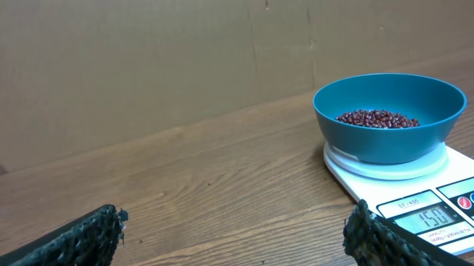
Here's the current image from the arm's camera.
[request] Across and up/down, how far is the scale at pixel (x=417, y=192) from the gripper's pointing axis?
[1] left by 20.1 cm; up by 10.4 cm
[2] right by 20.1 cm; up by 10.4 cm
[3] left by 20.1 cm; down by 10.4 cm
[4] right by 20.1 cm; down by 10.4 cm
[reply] [4] right by 20.1 cm; down by 10.4 cm
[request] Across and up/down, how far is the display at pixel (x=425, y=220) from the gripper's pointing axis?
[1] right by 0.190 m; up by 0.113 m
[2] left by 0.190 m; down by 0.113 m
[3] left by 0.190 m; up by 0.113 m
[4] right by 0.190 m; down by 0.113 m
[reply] [4] right by 0.190 m; down by 0.113 m
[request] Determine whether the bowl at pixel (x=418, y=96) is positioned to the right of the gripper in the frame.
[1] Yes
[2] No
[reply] [1] Yes
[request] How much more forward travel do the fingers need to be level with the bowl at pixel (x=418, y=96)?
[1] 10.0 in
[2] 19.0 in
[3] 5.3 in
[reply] [1] 10.0 in
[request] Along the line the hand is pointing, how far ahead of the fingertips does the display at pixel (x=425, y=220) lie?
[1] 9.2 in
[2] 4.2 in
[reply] [2] 4.2 in
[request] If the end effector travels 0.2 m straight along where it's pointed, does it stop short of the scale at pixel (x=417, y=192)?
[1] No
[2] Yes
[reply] [1] No
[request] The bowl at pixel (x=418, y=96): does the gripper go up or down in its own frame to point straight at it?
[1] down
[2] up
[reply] [1] down
